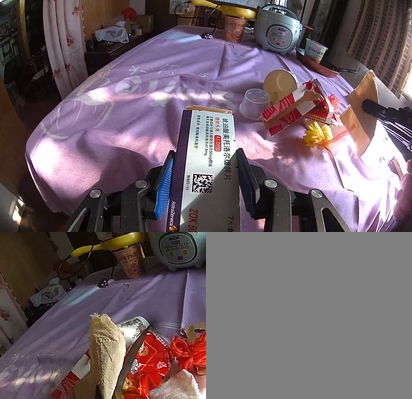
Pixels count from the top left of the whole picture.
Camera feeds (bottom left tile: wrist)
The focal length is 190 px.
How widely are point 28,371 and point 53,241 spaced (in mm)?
2578

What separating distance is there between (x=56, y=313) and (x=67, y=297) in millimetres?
130

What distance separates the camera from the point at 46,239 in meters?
2.512

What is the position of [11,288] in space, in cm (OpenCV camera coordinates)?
(-102.6, -33.3, 195.5)

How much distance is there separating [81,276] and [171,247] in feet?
6.642

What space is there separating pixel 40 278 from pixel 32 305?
45.0 cm

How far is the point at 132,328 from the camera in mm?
279

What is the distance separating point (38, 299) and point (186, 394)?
206.0 cm

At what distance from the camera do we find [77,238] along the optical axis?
8.041 feet

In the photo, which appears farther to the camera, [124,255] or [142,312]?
[124,255]

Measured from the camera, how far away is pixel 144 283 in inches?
22.49

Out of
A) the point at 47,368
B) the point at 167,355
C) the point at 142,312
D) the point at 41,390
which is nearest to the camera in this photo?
the point at 167,355

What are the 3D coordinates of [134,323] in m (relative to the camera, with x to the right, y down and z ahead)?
(0.049, 0.011, 0.289)

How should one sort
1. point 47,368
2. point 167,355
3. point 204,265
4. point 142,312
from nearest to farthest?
point 167,355 < point 47,368 < point 142,312 < point 204,265

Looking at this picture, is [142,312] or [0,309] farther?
[0,309]

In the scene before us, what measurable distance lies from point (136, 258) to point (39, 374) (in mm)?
484

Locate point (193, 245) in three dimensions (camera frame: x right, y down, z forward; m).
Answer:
(0.255, -0.210, 0.472)

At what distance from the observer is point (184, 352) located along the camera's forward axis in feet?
0.672

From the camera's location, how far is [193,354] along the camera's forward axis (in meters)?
0.201

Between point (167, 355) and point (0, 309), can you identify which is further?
point (0, 309)

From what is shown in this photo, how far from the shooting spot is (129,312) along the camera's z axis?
0.438 meters

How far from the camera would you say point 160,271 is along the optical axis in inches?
24.41

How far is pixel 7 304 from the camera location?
1.857 metres
